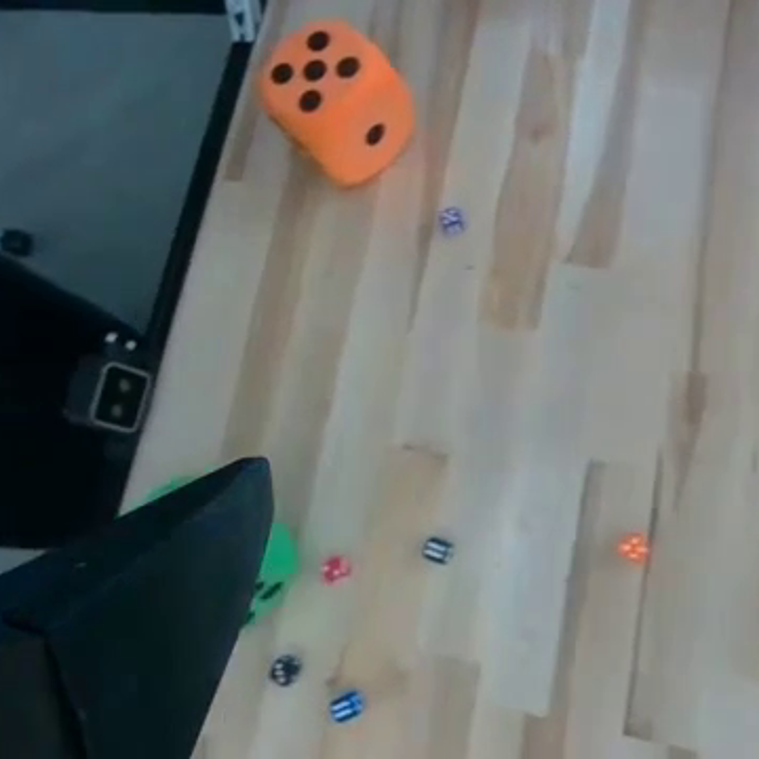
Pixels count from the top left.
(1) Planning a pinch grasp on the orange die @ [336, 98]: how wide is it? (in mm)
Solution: 106 mm
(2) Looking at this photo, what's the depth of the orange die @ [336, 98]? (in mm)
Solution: 441 mm
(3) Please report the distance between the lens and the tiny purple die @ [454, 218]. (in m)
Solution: 0.483 m
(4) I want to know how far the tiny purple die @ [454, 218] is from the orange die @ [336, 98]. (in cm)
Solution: 11.0 cm
